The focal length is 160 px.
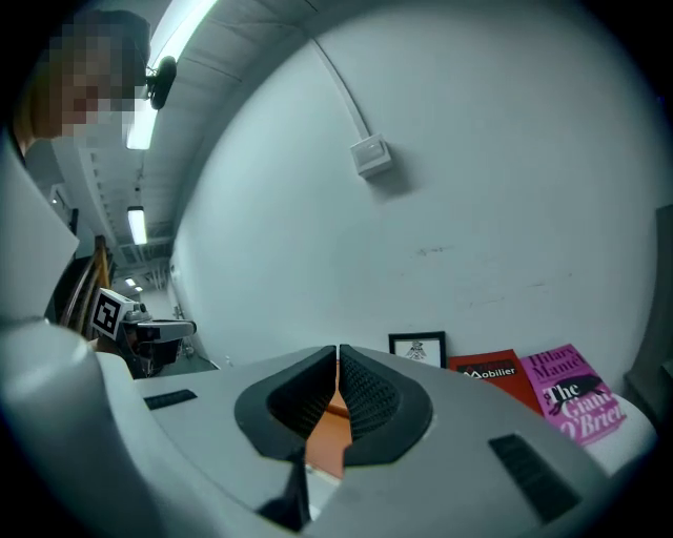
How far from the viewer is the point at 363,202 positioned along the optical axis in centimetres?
40.5

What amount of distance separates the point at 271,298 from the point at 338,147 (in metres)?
0.644

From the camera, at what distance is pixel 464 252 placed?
0.306 metres

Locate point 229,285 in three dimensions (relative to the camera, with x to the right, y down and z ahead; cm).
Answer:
(-68.5, 10.1, 91.1)

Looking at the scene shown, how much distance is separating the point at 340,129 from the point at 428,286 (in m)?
0.510

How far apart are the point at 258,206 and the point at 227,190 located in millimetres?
361

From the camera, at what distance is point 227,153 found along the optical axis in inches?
28.46

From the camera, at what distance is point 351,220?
0.431 meters

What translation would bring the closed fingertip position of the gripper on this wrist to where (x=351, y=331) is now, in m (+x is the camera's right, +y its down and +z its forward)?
(0.057, 0.149, 0.392)

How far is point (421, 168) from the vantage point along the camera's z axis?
315 mm

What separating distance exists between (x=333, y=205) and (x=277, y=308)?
50.1 cm

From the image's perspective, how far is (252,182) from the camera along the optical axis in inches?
24.66

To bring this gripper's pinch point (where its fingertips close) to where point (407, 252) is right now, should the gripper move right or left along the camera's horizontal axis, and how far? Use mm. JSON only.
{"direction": "right", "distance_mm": 182}

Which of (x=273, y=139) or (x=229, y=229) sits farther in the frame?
(x=229, y=229)

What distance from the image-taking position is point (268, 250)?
63.6 cm

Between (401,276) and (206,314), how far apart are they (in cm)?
195.3

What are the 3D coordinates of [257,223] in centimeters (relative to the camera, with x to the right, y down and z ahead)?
(-35.2, -20.6, 65.0)

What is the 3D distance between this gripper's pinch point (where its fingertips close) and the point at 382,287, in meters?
0.342

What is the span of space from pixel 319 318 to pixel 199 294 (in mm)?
1721

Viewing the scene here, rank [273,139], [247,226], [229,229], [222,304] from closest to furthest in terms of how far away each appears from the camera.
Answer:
[273,139] < [247,226] < [229,229] < [222,304]

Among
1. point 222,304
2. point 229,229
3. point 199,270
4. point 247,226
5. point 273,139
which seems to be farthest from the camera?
point 199,270

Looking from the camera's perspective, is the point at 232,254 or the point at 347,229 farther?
the point at 232,254

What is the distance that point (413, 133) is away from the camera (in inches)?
11.80

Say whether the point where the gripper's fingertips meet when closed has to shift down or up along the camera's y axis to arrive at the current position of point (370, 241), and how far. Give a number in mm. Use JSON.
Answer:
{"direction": "up", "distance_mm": 129}

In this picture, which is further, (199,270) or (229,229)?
(199,270)

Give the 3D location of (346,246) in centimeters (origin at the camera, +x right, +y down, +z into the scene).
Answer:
(2.9, -6.7, 45.5)

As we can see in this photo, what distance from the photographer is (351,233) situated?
0.440 m
